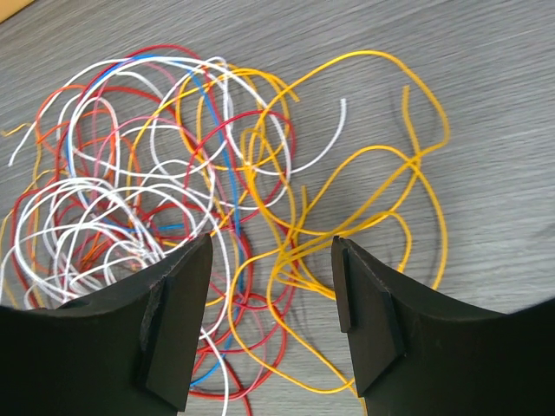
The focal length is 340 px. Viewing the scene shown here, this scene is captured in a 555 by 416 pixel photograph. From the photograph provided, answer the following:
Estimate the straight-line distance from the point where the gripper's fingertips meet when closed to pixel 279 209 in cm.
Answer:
8.1

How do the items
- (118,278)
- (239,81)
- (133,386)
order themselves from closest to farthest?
(133,386) < (239,81) < (118,278)

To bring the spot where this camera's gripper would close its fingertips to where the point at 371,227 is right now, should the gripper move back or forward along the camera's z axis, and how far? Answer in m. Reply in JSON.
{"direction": "forward", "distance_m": 0.061}

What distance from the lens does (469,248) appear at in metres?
0.193

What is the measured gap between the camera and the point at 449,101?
0.193 metres

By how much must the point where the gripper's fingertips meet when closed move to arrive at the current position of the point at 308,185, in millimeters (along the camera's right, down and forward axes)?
(22, -32, 73)

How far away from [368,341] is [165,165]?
20.5cm

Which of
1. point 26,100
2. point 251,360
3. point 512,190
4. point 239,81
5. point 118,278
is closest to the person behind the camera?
point 512,190

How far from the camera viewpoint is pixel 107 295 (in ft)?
0.267

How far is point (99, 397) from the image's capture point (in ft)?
0.211

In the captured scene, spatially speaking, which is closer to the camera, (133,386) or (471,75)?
(133,386)

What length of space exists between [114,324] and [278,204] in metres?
0.169

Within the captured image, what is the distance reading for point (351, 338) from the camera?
12.4 centimetres

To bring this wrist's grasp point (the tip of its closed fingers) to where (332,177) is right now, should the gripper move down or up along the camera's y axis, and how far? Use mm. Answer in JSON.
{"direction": "up", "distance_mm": 37}

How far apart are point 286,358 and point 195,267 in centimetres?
14.3

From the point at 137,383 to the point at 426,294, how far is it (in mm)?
71

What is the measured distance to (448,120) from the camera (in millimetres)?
193

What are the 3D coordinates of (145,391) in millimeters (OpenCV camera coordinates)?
(-31, 43, 79)

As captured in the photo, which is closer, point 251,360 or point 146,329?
point 146,329

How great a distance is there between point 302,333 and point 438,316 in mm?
178

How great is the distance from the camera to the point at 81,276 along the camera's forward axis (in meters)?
0.275

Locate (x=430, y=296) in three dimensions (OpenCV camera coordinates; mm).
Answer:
(37, 22, 83)

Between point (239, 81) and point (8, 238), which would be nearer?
point (239, 81)

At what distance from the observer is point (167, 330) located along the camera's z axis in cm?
9.2

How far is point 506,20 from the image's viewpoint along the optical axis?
0.182 metres

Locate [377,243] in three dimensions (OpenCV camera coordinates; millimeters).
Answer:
(61, 22, 209)

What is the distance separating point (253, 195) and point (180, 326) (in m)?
0.125
